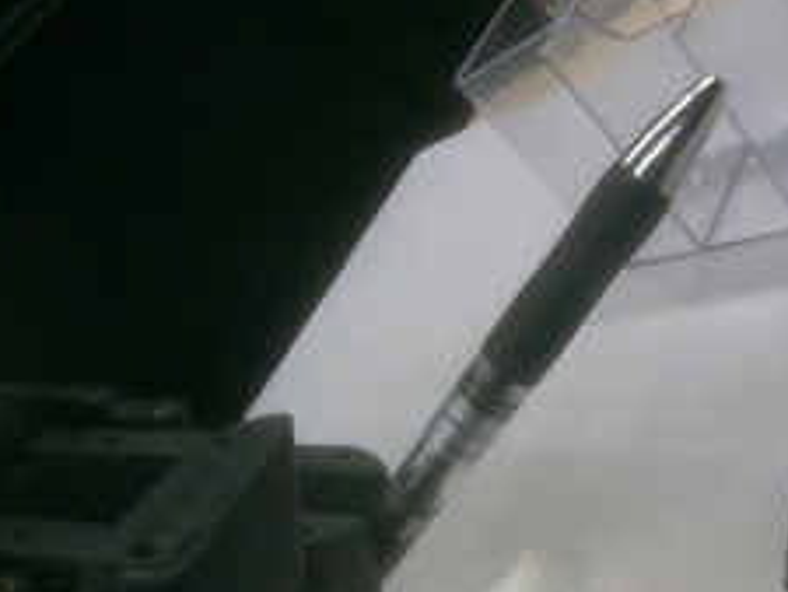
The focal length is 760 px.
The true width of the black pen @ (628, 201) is 1.1 cm.
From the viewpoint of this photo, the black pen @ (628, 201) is 11.4 cm away.
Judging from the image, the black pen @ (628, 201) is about 10.0 cm long.
